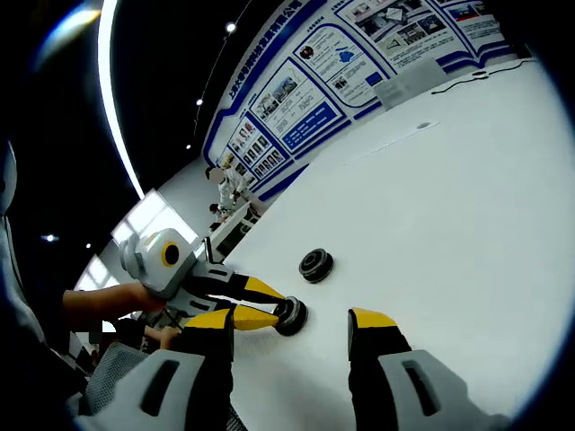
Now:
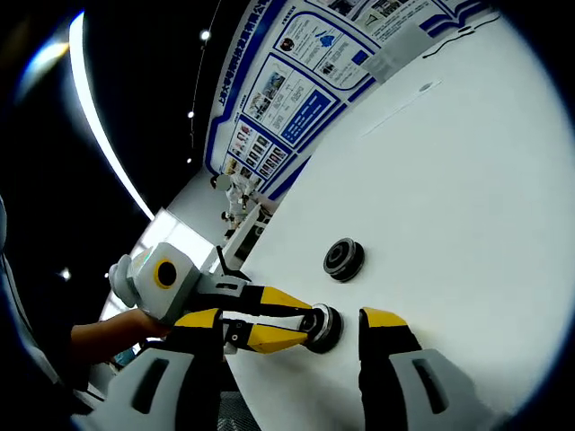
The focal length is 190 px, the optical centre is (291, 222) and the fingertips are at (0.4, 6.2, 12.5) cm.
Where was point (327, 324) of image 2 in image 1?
[295, 312]
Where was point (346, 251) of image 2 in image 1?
[318, 259]
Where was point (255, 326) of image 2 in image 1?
[238, 306]
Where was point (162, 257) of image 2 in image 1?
[169, 240]
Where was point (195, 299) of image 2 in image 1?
[190, 279]
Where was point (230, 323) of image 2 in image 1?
[218, 302]
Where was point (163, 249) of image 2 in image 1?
[170, 233]
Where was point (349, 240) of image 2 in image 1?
[323, 250]
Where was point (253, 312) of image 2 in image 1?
[238, 297]
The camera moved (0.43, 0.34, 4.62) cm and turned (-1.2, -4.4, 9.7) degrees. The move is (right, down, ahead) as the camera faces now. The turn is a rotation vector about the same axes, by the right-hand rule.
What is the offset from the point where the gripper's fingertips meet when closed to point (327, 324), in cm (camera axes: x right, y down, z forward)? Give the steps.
Match in image 1: (295, 312)
Lens distortion: too large to triangulate
Depth by eye ≈ 13.1 cm
Right of the camera ≈ 2.8 cm
Down from the camera ≈ 7.9 cm
From the fingertips = (right, down, depth) - fingertips = (2.8, 7.9, 13.1) - (0.4, 6.2, 12.5) = (2.4, 1.7, 0.6) cm
Is that point where the fingertips would close? maybe
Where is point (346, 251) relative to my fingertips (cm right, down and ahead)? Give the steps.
Match in image 1: (318, 259)
Lens distortion: small
Corrected for the turn = (318, 259) rotated by (1.2, 4.4, -9.7) degrees = (339, 249)
Disparity in x = 339 - 346 = -7 px, too small to triangulate
Depth by eye ≈ 17.3 cm
Right of the camera ≈ 5.2 cm
Down from the camera ≈ 2.8 cm
From the fingertips = (right, down, depth) - fingertips = (5.2, 2.8, 17.3) - (0.4, 6.2, 12.5) = (4.8, -3.4, 4.8) cm
Is that point where the fingertips would close? no
